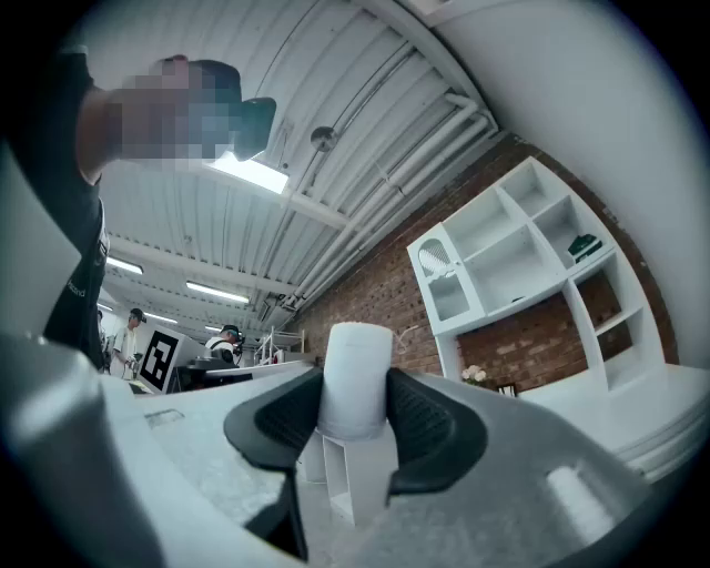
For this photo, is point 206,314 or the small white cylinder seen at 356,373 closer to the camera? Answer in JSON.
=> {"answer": "small white cylinder seen at 356,373"}
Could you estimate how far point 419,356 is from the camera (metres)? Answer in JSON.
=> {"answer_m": 1.28}
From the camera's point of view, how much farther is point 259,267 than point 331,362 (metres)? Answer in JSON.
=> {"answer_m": 2.76}
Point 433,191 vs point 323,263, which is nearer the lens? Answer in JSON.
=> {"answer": "point 433,191"}
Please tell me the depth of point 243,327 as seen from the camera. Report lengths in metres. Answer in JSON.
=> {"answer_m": 5.14}
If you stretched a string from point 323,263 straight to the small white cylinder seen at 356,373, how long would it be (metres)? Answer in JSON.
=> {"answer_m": 2.27}
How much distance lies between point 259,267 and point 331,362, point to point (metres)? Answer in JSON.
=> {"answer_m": 3.31}
